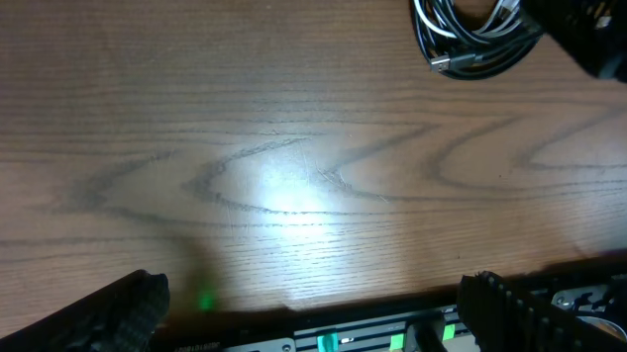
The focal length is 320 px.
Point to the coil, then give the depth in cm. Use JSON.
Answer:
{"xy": [471, 38], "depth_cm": 23.3}

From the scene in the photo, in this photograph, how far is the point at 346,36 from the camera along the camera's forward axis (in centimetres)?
23.7

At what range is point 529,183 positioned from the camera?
325 mm

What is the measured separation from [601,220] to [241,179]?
0.41 m

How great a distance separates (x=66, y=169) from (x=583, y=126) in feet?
1.50

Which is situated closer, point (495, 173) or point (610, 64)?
point (610, 64)

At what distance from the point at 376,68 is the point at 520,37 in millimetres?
109

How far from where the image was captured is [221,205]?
0.925 feet

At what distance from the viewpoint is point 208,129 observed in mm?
251

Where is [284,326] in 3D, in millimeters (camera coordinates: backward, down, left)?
(-344, 162, 31)

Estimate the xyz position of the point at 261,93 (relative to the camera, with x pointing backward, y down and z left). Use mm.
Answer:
(-246, -63, 40)

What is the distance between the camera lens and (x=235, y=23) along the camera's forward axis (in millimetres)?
222

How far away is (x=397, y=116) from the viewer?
0.889 feet

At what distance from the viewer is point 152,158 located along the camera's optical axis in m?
0.26

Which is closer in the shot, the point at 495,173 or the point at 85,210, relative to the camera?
the point at 85,210

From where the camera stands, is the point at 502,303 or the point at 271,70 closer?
the point at 502,303

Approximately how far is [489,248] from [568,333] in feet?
1.10

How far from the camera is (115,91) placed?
0.23 metres
